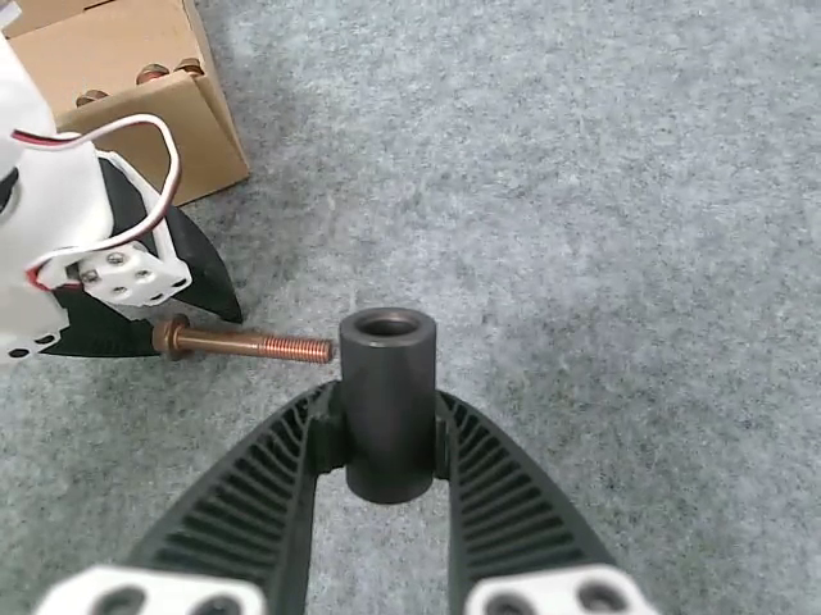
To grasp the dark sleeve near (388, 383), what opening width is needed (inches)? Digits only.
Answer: 0.8
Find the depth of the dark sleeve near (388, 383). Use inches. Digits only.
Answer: 4.6
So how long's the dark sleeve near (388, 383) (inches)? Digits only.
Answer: 1.7
